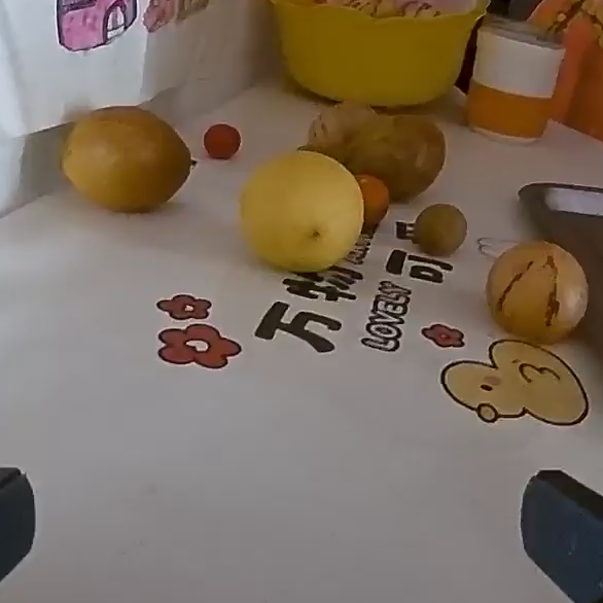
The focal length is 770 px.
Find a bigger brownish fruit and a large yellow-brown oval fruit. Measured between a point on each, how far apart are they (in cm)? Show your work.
Bigger brownish fruit: at (405, 150), depth ≈ 44.4 cm
Large yellow-brown oval fruit: at (126, 160), depth ≈ 37.0 cm
Difference across the image ≈ 15.2 cm
Depth difference = 44.4 - 37.0 = 7.4 cm
Total distance = √(difference across the image² + depth difference²) = √(15.2² + 7.4²) = 16.9 cm
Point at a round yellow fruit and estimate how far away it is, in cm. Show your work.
Location: (303, 202)
Opposite edges: (240, 211), (363, 211)
Size in pixels = 363 - 240 = 123 px
Actual size ≈ 5.5 cm
Distance = focal length × actual size / size in pixels = 770 × 5.5 / 123 = 34.4 cm
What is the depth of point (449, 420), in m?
0.260
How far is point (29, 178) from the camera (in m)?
0.386
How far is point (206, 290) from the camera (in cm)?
32.4
